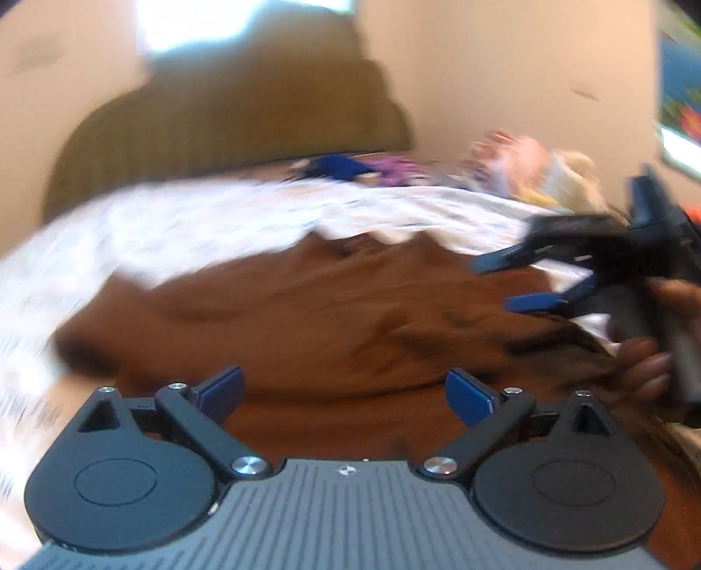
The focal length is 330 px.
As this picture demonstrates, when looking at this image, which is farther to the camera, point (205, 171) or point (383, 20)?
point (383, 20)

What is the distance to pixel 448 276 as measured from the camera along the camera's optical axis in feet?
1.189

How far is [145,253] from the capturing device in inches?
13.50

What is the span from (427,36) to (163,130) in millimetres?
1954

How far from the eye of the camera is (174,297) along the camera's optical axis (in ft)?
0.884

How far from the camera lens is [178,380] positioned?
0.190 m

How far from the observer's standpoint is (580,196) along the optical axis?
656 millimetres

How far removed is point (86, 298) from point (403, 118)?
2.094 metres

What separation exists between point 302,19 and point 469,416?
1.558m

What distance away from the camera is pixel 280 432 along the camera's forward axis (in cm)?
16.9

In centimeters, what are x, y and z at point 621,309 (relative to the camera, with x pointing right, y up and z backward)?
(21.6, -1.3, -18.8)

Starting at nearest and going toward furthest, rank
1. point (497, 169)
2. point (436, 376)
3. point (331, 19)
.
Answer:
point (436, 376) < point (497, 169) < point (331, 19)

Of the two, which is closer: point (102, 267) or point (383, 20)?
point (102, 267)

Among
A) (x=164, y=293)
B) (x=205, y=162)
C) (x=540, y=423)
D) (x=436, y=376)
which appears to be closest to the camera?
(x=540, y=423)

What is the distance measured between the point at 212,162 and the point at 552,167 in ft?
3.590

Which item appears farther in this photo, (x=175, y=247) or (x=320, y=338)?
(x=175, y=247)

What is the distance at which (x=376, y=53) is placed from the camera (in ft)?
4.900

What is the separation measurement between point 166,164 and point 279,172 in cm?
40.8

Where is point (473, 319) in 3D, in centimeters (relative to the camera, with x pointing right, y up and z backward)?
(11.7, -2.4, -28.3)

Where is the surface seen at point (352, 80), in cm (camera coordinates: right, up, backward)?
(3.4, 108.5, -140.9)

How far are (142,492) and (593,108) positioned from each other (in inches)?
88.75

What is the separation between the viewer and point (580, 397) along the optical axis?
3.15 inches

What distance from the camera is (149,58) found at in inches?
27.66
